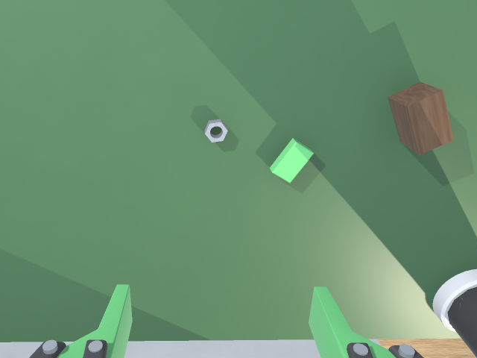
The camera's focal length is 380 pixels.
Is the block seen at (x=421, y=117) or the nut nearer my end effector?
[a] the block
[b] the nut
[b] the nut
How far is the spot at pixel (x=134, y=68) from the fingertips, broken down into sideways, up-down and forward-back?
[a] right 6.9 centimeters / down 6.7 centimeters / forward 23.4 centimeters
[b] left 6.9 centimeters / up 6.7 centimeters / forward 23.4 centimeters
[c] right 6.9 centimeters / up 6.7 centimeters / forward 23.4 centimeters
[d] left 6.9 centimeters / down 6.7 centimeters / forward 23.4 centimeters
[b] left 6.9 centimeters / up 6.7 centimeters / forward 23.4 centimeters
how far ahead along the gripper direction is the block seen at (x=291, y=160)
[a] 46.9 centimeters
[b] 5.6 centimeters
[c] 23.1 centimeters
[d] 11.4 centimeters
[c] 23.1 centimeters
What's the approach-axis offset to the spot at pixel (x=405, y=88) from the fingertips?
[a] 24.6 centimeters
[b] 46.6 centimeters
[a] 24.6 centimeters
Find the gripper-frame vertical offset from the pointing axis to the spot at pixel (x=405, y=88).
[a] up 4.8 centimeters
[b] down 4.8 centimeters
[a] up 4.8 centimeters
